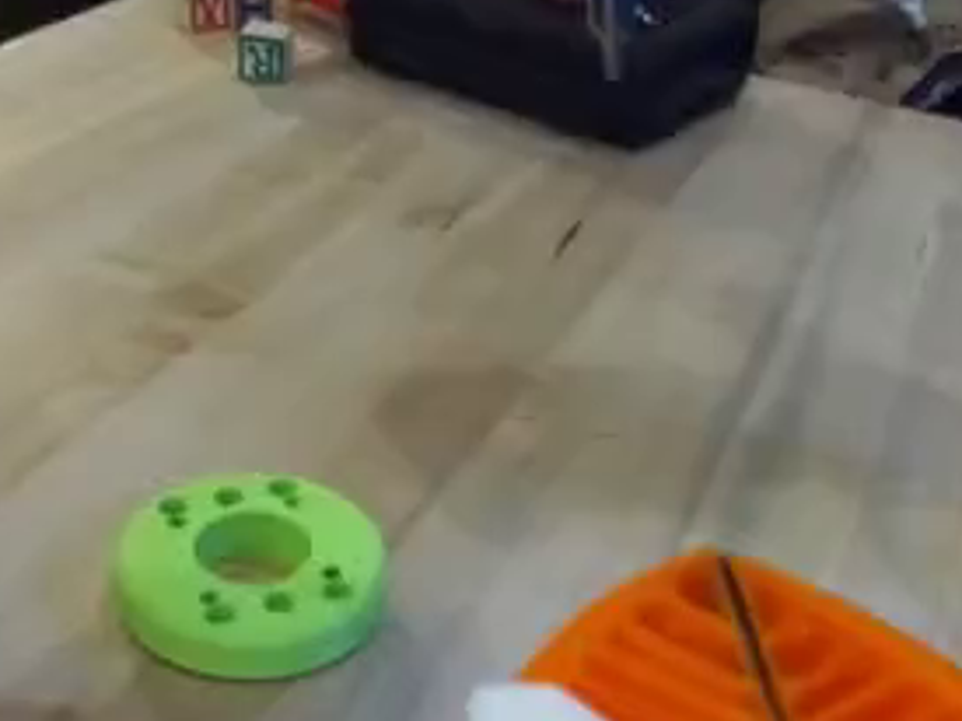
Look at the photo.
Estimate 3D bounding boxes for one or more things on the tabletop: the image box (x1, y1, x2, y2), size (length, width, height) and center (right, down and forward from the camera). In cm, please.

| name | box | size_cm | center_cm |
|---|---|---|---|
| green ring | [115, 472, 388, 679] | [8.5, 8.2, 2.2] | [-7.4, 7.3, 40.8] |

